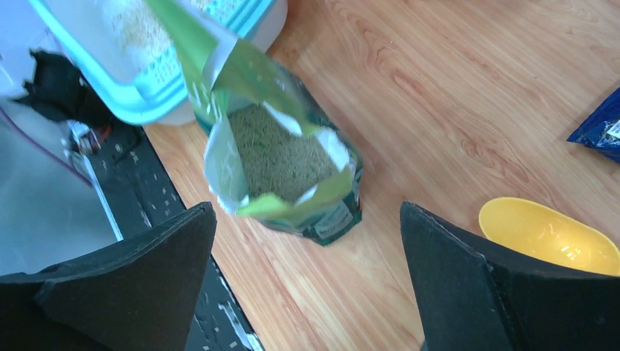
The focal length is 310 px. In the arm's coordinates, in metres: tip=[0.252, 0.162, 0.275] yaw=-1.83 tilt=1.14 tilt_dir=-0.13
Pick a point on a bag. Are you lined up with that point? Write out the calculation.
Bag: pixel (597, 133)
Going straight down, the gripper lands at: (363, 237)
Offset right in the image ~ 0.238 m
Offset up in the image ~ 0.090 m
Image right, in the arm's axes = (cos(yaw), sin(yaw)) = (cos(-1.83), sin(-1.83)) = (-0.256, -0.967)
Image up, in the arm's axes = (-sin(yaw), cos(yaw)) = (0.967, -0.256)
Move = offset right * image right + offset up * image up = 0.238 * (-0.256, -0.967) + 0.090 * (0.967, -0.256) = (0.026, -0.253) m
New position = tip + move = (0.252, 0.162) + (0.026, -0.253) = (0.278, -0.091) m
Distance to move = sqrt(0.026**2 + (-0.253)**2) = 0.254 m
Lined up (within 0.02 m)? 0.254 >= 0.02, so no
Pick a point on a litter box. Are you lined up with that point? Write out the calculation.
Litter box: pixel (138, 85)
Going straight down, the gripper lands at: (363, 237)
Offset right in the image ~ -0.271 m
Offset up in the image ~ 0.197 m
Image right, in the arm's axes = (cos(yaw), sin(yaw)) = (cos(-1.83), sin(-1.83)) = (-0.256, -0.967)
Image up, in the arm's axes = (-sin(yaw), cos(yaw)) = (0.967, -0.256)
Move = offset right * image right + offset up * image up = -0.271 * (-0.256, -0.967) + 0.197 * (0.967, -0.256) = (0.260, 0.212) m
New position = tip + move = (0.252, 0.162) + (0.260, 0.212) = (0.512, 0.374) m
Distance to move = sqrt(0.260**2 + 0.212**2) = 0.335 m
Lined up (within 0.02 m)? 0.335 >= 0.02, so no
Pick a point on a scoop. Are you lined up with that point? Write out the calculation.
Scoop: pixel (522, 224)
Going straight down, the gripper lands at: (363, 237)
Offset right in the image ~ 0.165 m
Offset up in the image ~ 0.006 m
Image right, in the arm's axes = (cos(yaw), sin(yaw)) = (cos(-1.83), sin(-1.83)) = (-0.256, -0.967)
Image up, in the arm's axes = (-sin(yaw), cos(yaw)) = (0.967, -0.256)
Move = offset right * image right + offset up * image up = 0.165 * (-0.256, -0.967) + 0.006 * (0.967, -0.256) = (-0.036, -0.161) m
New position = tip + move = (0.252, 0.162) + (-0.036, -0.161) = (0.216, 0.001) m
Distance to move = sqrt((-0.036)**2 + (-0.161)**2) = 0.165 m
Lined up (within 0.02 m)? 0.165 >= 0.02, so no
